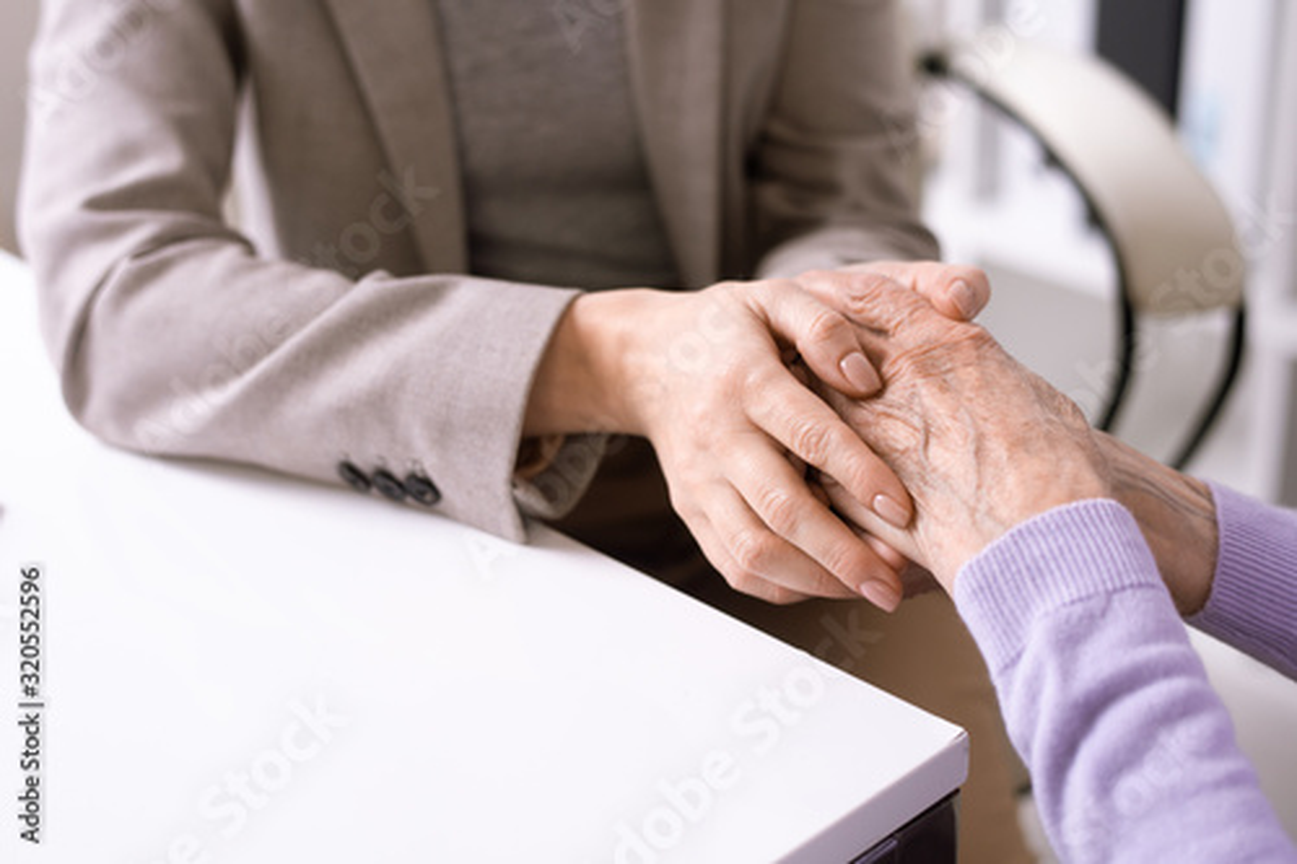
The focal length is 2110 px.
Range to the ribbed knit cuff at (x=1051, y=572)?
The camera is 74.6 cm from the ribbed knit cuff at (x=1051, y=572).
